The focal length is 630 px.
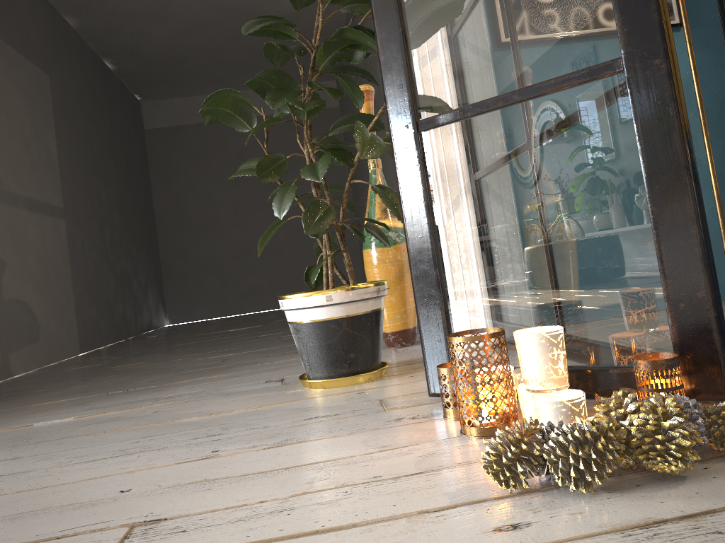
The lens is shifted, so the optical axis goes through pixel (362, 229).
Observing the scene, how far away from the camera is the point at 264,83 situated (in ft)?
6.62

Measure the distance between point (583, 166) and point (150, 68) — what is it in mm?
6838

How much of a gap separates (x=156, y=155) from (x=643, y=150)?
7922mm

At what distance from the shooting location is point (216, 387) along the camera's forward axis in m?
2.21

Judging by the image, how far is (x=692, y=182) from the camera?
3.74 feet

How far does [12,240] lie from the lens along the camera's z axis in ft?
13.3

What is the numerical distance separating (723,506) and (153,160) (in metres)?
8.35

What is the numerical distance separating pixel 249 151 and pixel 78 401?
6.36 metres

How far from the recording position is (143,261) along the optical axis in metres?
7.34

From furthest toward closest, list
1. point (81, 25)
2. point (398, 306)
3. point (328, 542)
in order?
point (81, 25)
point (398, 306)
point (328, 542)

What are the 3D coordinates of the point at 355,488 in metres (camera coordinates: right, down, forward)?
(-0.01, 0.41, 0.98)

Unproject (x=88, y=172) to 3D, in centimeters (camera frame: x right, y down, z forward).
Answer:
(-252, -51, 576)

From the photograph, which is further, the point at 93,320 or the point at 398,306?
the point at 93,320

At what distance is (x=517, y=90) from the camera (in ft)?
4.42

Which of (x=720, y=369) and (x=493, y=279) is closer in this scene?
(x=720, y=369)

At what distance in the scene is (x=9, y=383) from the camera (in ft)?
11.3

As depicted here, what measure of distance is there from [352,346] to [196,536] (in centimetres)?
103

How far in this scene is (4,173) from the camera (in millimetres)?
4061

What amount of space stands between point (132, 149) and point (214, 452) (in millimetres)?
6840

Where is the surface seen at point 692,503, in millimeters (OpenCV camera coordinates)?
(395, 330, 752)

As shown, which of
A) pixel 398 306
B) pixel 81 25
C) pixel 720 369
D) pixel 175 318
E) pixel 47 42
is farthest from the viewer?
pixel 175 318

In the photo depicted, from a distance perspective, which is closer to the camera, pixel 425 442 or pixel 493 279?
pixel 425 442

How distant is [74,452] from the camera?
59.9 inches
